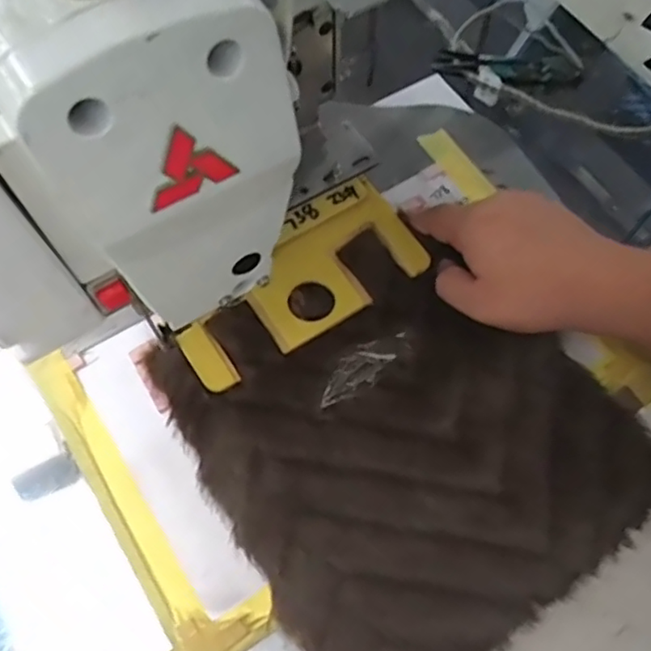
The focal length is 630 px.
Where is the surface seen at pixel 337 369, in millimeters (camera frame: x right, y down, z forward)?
(8, 30, 421)

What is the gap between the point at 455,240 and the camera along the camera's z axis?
16.02 inches

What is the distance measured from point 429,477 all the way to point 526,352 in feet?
0.36

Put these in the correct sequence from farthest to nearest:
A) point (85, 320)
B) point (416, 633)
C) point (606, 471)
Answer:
point (606, 471)
point (416, 633)
point (85, 320)

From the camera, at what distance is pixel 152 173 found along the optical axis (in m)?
0.24

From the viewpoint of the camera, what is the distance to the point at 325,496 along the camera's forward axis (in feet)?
1.23

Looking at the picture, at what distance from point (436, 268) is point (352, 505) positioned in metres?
0.17

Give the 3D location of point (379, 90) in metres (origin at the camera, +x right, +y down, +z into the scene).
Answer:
(0.049, -0.211, 0.569)

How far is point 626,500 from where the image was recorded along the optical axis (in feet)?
1.22

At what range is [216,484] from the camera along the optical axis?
1.271ft

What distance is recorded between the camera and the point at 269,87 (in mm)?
242

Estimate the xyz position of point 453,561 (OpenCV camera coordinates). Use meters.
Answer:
(0.074, 0.137, 0.358)

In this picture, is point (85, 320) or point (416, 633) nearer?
point (85, 320)

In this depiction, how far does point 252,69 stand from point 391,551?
26.8cm

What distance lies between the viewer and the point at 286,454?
0.39 meters

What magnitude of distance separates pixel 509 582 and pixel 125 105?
1.028ft

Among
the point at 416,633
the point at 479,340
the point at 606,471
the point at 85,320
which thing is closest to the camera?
the point at 85,320

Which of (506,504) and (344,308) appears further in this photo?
(344,308)

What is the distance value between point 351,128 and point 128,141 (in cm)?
29.5

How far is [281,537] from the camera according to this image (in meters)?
0.36

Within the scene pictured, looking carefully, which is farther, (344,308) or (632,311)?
(344,308)

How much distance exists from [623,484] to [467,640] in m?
0.14

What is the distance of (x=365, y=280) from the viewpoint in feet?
1.48
